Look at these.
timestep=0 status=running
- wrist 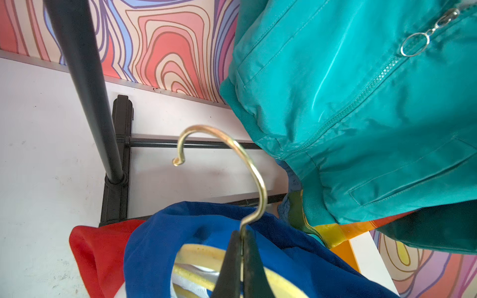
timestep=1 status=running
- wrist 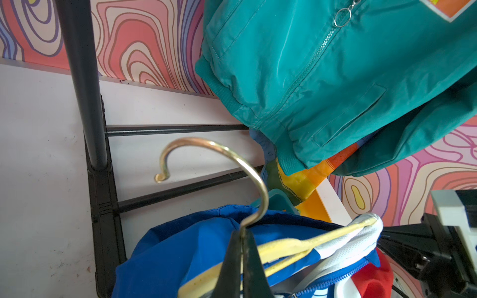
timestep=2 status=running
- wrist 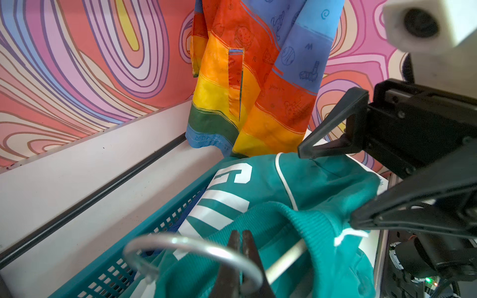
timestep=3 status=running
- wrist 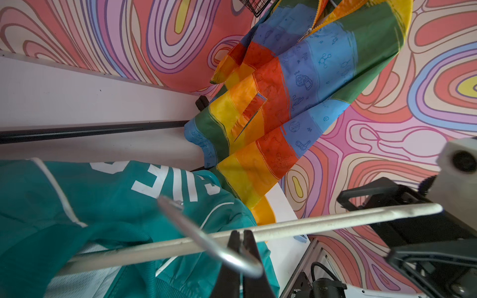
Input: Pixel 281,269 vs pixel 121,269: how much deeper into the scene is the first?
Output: by 342 mm
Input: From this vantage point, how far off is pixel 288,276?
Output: Roughly 522 mm from the viewpoint.
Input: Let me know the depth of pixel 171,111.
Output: It's about 569 mm away.
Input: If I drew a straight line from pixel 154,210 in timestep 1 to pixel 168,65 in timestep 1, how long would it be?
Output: Around 404 mm.
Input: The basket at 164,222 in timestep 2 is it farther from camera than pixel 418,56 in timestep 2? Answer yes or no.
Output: Yes
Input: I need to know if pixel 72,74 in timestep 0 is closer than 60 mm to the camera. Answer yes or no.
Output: No
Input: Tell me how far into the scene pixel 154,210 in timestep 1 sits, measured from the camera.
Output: Somewhere near 341 mm.
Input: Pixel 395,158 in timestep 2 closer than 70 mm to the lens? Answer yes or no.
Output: No
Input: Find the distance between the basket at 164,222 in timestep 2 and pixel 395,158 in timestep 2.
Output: Looks like 305 mm.
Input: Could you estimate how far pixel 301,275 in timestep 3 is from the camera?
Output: The depth is 548 mm.
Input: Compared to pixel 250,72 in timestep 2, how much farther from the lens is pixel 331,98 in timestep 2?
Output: I'd say 342 mm.
